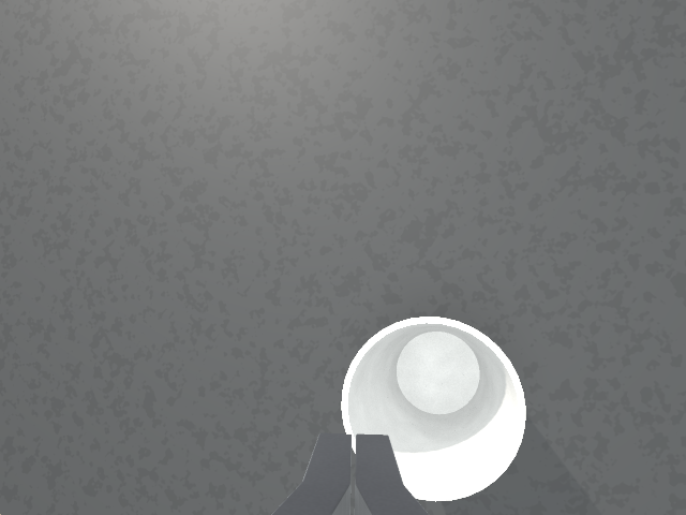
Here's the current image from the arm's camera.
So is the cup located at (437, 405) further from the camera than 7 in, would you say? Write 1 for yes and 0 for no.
1

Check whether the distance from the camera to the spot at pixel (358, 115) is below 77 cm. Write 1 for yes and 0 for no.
1

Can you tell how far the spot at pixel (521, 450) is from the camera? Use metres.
0.340

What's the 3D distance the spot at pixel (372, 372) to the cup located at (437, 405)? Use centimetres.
7.5

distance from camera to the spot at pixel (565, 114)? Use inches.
13.5

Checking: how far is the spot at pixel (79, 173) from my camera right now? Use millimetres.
410

